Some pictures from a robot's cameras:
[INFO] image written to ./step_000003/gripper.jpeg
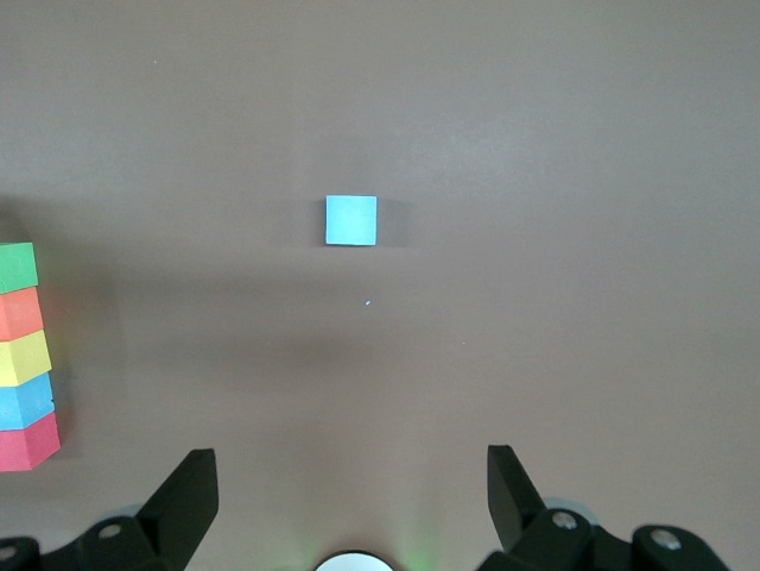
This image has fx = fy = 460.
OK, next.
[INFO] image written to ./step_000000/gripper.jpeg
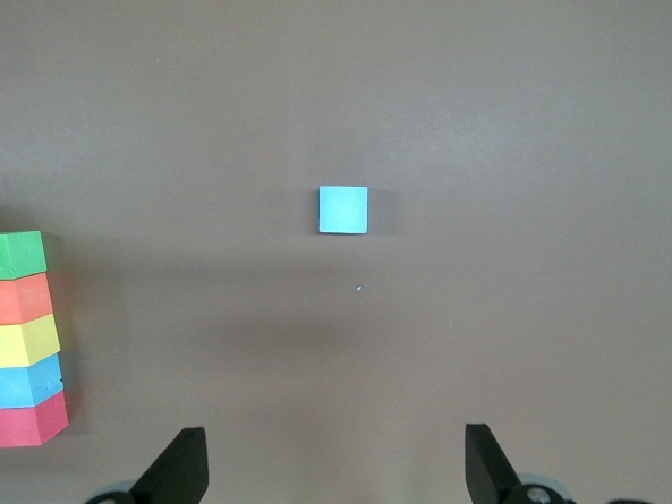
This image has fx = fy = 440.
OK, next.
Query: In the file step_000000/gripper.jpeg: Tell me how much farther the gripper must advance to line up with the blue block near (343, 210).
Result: Roughly 41 centimetres ahead of the tips.
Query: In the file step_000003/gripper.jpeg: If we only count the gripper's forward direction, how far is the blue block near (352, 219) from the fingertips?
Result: Approx. 41 centimetres.
